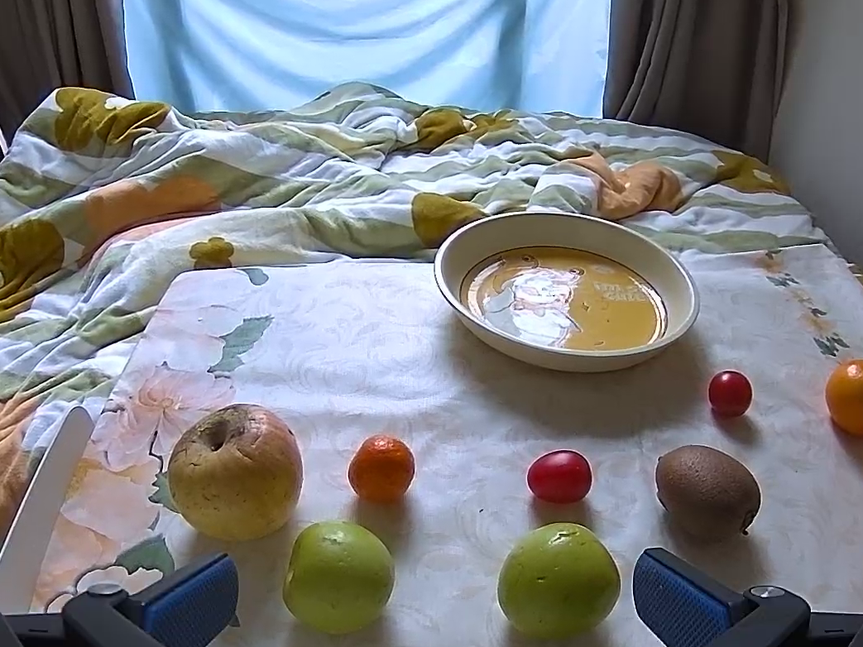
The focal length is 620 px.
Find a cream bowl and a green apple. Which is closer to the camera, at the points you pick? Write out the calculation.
Cream bowl: pixel (492, 235), depth: about 49.5 cm
Green apple: pixel (557, 579), depth: about 25.1 cm
Depths: 25.1 < 49.5
Closer: green apple
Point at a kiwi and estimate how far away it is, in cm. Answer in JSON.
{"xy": [708, 489], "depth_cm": 29.2}
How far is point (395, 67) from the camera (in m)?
1.435
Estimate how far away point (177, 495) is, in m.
0.280
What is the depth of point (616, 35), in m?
1.277
